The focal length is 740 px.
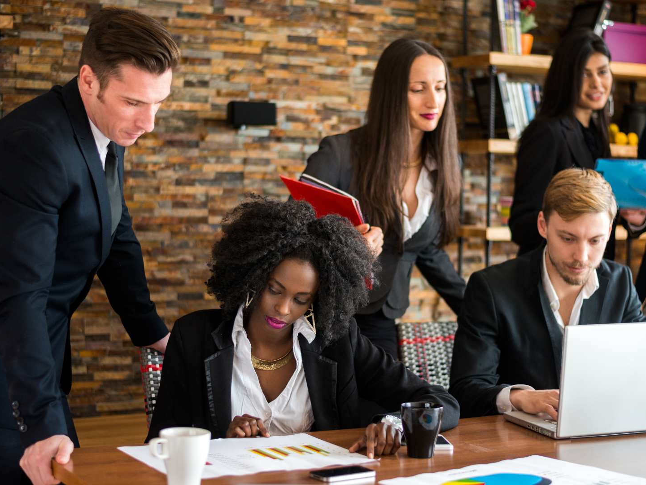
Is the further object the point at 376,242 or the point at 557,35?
the point at 557,35

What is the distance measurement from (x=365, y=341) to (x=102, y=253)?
662 millimetres

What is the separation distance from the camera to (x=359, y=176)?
8.05ft

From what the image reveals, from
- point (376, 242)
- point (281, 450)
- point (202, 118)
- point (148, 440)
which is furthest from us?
point (202, 118)

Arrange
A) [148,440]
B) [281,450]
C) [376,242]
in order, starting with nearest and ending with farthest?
[281,450], [148,440], [376,242]

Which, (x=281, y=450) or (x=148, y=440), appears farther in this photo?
(x=148, y=440)

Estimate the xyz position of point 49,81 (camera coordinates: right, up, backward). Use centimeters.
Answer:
(-123, 73, -338)

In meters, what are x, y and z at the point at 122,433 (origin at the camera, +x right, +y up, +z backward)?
(-0.88, -0.84, -3.29)

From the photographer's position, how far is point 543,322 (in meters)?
1.96

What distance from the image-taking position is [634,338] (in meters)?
1.47

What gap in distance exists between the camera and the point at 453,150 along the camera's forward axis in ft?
8.39

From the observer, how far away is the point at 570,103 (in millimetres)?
2707

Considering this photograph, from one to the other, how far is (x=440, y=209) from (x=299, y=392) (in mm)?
1009

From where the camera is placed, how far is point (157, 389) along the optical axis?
1.91 meters

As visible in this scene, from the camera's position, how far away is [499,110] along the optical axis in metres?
3.88

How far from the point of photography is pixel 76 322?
347 cm

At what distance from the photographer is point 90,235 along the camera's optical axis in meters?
1.67

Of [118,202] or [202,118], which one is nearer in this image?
[118,202]

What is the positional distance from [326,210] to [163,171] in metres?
1.62

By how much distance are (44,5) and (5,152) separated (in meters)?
2.16

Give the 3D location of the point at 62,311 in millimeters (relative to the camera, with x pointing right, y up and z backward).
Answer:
(-592, -158, -1706)

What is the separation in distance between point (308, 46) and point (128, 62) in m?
2.35

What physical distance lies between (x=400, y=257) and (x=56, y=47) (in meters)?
1.95
